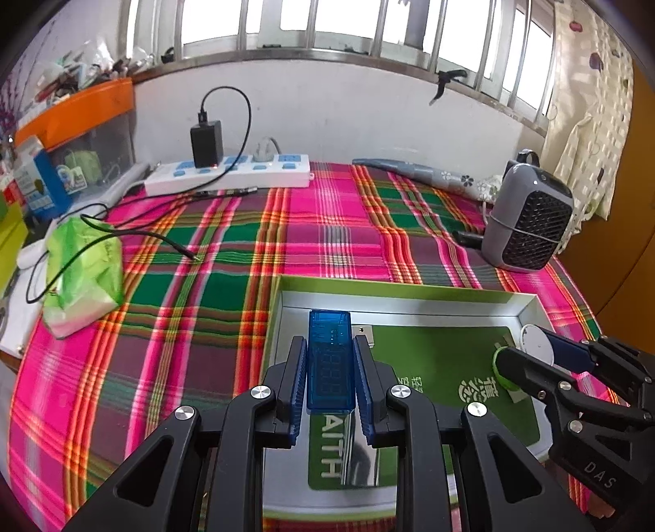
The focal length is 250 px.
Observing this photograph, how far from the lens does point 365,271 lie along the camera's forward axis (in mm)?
233

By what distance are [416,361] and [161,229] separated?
29.8 centimetres

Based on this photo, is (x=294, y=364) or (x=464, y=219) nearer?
(x=294, y=364)

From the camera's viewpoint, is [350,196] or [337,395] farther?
[350,196]

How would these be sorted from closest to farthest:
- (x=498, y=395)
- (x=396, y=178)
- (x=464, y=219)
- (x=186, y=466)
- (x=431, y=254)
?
(x=186, y=466)
(x=498, y=395)
(x=431, y=254)
(x=464, y=219)
(x=396, y=178)

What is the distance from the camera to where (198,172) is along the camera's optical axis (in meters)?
0.308

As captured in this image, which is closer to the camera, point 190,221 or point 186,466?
point 186,466

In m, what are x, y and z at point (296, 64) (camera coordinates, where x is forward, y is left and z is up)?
(0.367, 0.061, 0.426)

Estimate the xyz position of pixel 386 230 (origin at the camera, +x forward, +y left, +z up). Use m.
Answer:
(0.270, -0.066, 0.053)

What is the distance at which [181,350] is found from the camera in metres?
0.156

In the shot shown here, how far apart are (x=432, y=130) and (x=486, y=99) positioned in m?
0.197

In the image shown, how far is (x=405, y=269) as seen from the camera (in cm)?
24.1

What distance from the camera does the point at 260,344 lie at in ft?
0.555

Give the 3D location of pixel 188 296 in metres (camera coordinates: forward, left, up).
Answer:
(0.189, 0.116, -0.016)

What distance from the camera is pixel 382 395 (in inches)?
3.02

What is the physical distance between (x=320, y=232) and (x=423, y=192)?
8.92 inches

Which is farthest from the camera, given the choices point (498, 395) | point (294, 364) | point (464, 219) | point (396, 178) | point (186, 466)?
point (396, 178)

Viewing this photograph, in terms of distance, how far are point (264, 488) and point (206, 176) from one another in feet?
1.159

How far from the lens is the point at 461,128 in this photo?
485 millimetres

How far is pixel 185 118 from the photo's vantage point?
0.399 m

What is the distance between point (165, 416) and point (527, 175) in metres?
0.373

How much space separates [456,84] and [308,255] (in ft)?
1.856

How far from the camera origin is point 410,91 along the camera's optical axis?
1.387ft
